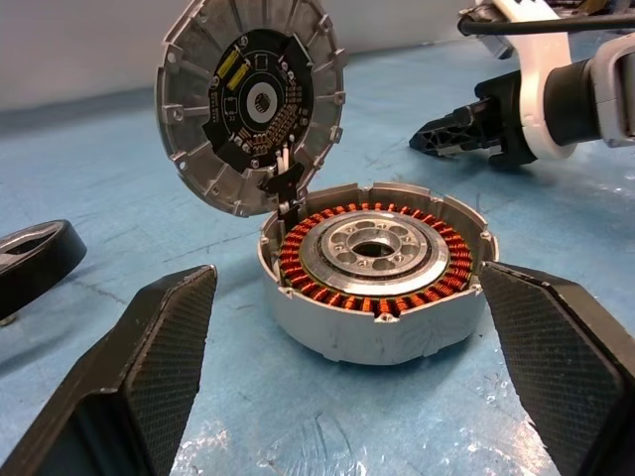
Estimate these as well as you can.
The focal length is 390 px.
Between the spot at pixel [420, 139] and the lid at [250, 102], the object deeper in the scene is the spot at pixel [420, 139].
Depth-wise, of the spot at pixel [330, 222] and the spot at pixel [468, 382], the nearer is the spot at pixel [468, 382].
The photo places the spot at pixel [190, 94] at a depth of 0.134 metres.
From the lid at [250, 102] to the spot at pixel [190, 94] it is 0.028 metres.
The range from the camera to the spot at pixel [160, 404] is 0.069 metres.
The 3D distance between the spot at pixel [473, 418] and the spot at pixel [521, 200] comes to 0.173 metres.
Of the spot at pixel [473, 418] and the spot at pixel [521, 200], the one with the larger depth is the spot at pixel [521, 200].
